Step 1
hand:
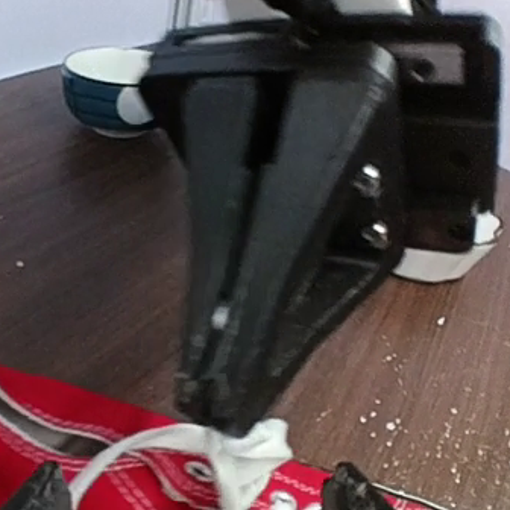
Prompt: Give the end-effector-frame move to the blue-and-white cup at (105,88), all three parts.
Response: 3.0 in to the left, 0.8 in up and 13.9 in forward

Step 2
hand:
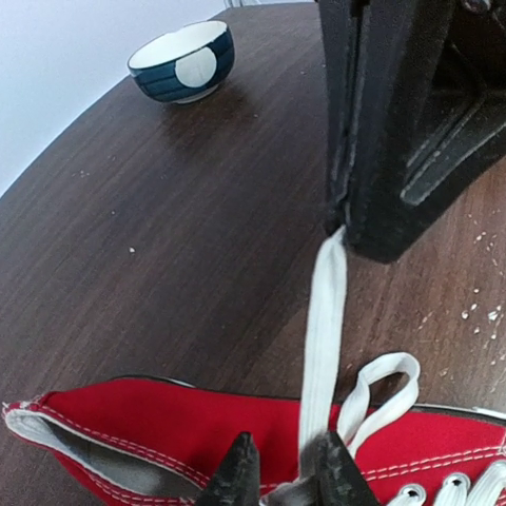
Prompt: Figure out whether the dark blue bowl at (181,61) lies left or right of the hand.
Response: left

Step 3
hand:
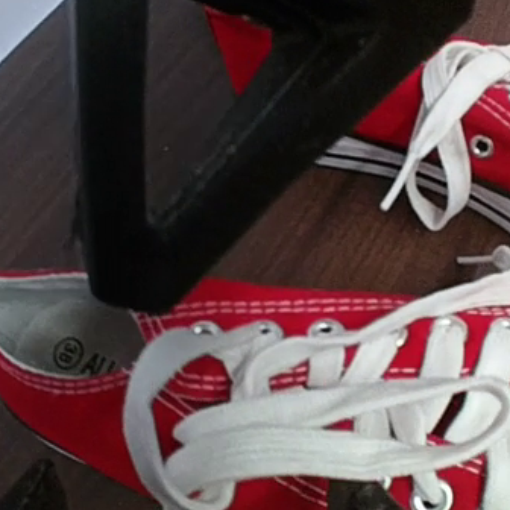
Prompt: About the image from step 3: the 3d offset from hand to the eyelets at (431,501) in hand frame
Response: 2.1 in to the right, 0.4 in down and 0.0 in back

